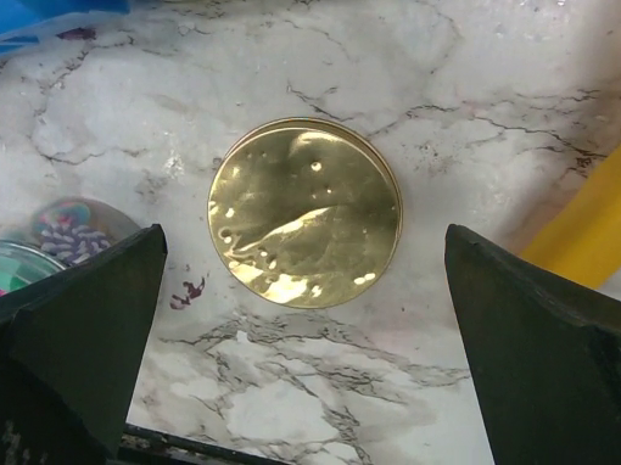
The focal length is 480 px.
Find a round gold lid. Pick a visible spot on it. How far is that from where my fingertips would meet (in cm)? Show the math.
Where the fingertips would meet: pixel (302, 239), depth: about 14.9 cm
Round gold lid: pixel (306, 216), depth: about 20.0 cm
Forward = object depth - fingertip depth = 20.0 - 14.9 = 5.1 cm
Right of the fingertips: about -0.1 cm
Down from the fingertips: about -0.3 cm
Distance = sqrt(forward^2 + right^2 + down^2) = sqrt(5.1^2 + (-0.1)^2 + (-0.3)^2) = 5.1 cm
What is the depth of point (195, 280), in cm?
23.0
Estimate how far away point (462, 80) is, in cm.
18.7
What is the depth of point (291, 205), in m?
0.200
